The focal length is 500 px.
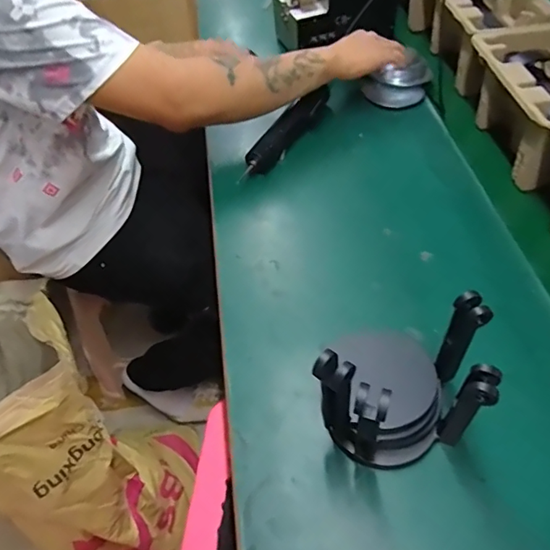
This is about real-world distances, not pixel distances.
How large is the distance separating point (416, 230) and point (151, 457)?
0.674 m

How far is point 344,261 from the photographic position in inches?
23.08

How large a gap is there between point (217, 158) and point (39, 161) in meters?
0.259

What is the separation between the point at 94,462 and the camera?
0.718 metres

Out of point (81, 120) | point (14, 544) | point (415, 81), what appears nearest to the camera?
point (81, 120)

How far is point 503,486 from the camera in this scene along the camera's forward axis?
0.412 meters

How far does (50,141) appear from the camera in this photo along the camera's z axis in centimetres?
68.8

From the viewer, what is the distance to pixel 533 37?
68.3cm

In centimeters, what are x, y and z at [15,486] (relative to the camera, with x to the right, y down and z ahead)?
(-34.2, 27.9, 65.2)

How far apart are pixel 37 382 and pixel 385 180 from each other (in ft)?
1.695

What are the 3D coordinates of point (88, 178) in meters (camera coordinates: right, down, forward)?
(-0.296, -0.152, 0.785)

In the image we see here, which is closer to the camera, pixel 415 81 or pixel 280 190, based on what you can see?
pixel 280 190

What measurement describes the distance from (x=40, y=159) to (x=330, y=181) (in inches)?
16.19

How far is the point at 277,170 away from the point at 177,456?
2.303 ft

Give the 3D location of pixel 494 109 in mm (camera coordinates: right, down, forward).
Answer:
(305, -230, 687)

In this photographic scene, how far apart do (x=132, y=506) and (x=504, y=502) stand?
2.127 ft

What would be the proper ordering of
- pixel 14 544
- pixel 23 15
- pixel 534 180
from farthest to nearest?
pixel 14 544 → pixel 534 180 → pixel 23 15

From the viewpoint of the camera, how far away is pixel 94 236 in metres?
0.817

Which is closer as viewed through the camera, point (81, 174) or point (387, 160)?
point (387, 160)

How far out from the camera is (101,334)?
3.693 feet

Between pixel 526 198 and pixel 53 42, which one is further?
pixel 526 198

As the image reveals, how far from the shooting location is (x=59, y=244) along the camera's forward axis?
0.800 metres

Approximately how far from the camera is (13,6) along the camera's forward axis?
0.514 meters
